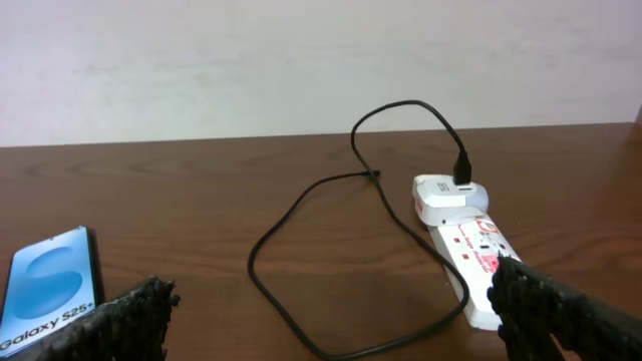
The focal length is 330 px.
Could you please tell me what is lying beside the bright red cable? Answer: The cable is actually black, not red.
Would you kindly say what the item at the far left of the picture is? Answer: A Galaxy S25+ box or phone
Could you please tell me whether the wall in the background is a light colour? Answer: Yes, it is.
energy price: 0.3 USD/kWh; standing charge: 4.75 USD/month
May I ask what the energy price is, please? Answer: 0.3 USD/kWh
Distance between the table at 300,217 and the pale wall at 300,60 please
Give it in mm. Answer: 287 millimetres.
